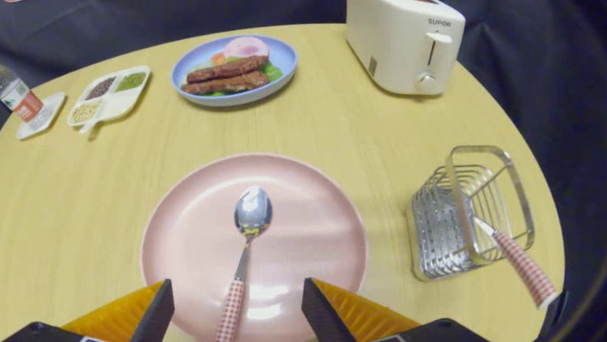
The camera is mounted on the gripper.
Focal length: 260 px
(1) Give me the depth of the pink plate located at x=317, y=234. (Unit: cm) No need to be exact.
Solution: 23 cm
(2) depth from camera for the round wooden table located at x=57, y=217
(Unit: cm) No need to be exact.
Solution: 22 cm
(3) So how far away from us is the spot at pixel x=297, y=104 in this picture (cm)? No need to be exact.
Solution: 34 cm
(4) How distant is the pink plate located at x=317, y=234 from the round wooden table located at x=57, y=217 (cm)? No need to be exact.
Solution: 32 cm
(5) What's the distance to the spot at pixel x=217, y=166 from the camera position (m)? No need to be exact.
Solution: 0.24 m
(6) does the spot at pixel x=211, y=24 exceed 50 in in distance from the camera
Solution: no
